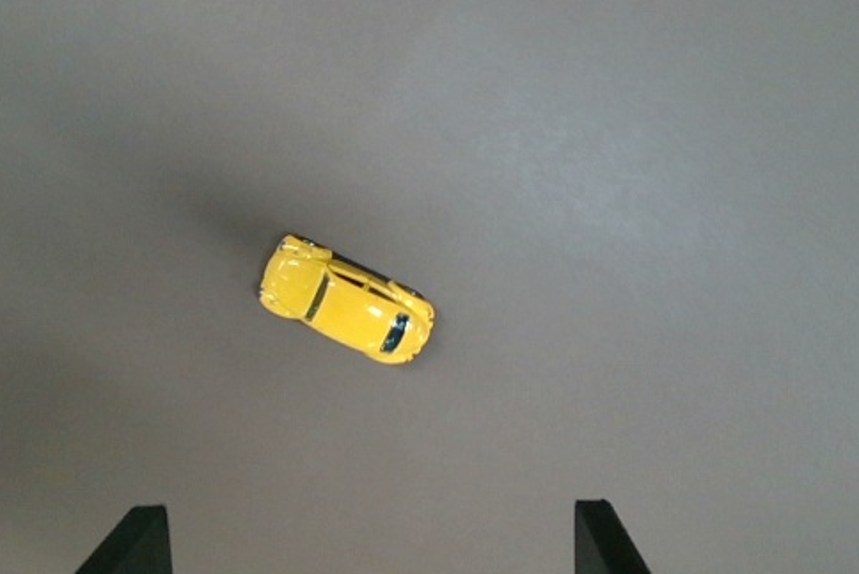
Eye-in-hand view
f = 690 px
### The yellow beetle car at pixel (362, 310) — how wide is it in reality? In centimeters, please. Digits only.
4.5

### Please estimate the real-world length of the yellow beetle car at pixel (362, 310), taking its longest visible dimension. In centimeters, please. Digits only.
10.2

